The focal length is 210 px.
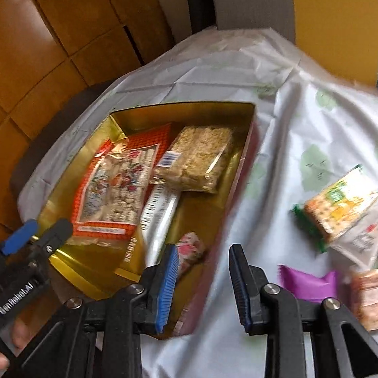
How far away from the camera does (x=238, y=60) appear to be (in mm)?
423

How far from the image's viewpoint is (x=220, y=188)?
0.771ft

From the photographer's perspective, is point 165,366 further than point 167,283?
Yes

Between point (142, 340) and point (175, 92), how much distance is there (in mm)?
433

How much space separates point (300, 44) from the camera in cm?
59.3

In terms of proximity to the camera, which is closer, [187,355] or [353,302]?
[353,302]

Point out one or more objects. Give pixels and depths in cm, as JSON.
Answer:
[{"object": "purple packet", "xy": [307, 284], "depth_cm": 13.0}]

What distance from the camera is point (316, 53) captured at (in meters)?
0.579

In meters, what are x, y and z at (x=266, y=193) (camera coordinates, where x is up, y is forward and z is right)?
(-0.004, 0.219, 0.086)

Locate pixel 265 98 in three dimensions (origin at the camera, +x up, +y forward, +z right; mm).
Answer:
(152, 303, 124)

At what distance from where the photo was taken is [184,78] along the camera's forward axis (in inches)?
17.16

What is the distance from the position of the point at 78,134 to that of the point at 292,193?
1.675 feet

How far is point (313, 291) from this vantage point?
12.4 centimetres

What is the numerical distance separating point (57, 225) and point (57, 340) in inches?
5.01

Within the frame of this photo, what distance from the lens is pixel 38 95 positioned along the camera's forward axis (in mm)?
647

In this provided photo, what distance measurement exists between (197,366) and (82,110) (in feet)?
2.549

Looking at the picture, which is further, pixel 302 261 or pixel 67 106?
pixel 67 106

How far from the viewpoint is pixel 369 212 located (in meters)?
0.156
